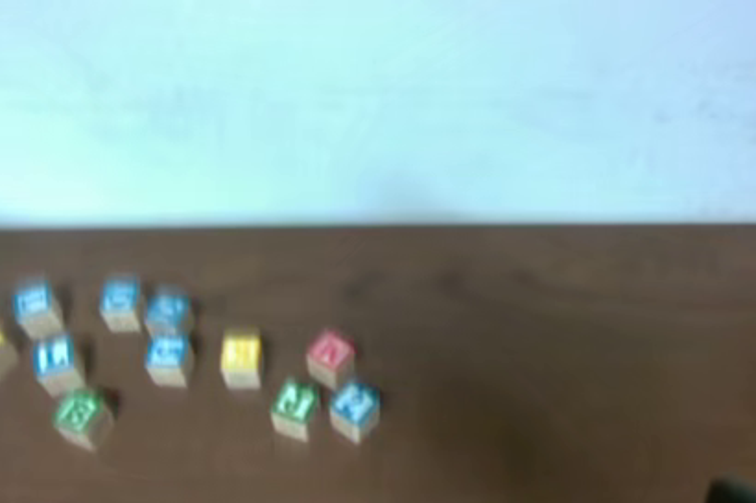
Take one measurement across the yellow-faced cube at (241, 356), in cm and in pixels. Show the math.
Real size ≈ 4.7 cm
Opposite edges: (241, 332), (241, 387)
Size in the image = 387 − 332 = 55 px
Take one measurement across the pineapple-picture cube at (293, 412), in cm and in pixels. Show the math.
Real size ≈ 4.2 cm
Opposite edges: (286, 433), (304, 383)
Size in the image = √((304 − 286)² + (433 − 383)²) = 53 px
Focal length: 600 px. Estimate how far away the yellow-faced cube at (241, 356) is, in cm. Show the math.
Distance from the camera = focal length × real size ÷ size in the image = 600 × 4.7 ÷ 55 = 51.3 cm
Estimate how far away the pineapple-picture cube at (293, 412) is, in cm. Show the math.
Distance from the camera = focal length × real size ÷ size in the image = 600 × 4.2 ÷ 53 = 47.5 cm
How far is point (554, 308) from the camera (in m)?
0.575
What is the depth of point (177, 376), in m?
0.505
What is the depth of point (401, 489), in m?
0.465
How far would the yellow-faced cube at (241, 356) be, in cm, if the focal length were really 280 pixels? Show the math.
Distance from the camera = focal length × real size ÷ size in the image = 280 × 4.7 ÷ 55 = 23.9 cm
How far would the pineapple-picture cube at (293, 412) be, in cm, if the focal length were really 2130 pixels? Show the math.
Distance from the camera = focal length × real size ÷ size in the image = 2130 × 4.2 ÷ 53 = 168.8 cm
